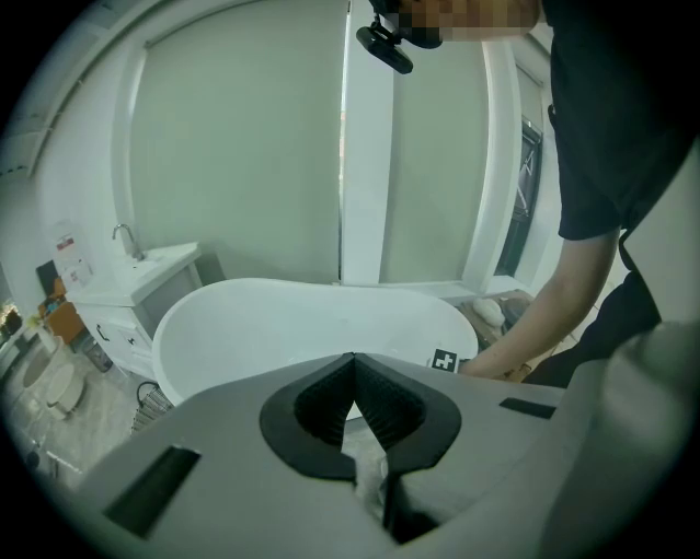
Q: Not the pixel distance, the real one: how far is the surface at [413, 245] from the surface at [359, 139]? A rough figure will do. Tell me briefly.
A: Close to 70 centimetres.
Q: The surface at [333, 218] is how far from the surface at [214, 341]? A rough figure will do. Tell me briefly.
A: Close to 85 centimetres.
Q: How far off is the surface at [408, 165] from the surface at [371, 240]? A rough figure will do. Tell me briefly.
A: Roughly 49 centimetres in a straight line.
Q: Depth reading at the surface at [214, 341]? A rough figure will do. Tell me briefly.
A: The surface at [214, 341] sits about 54 centimetres away.
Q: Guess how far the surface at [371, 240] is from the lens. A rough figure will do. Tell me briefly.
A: Approximately 84 centimetres.
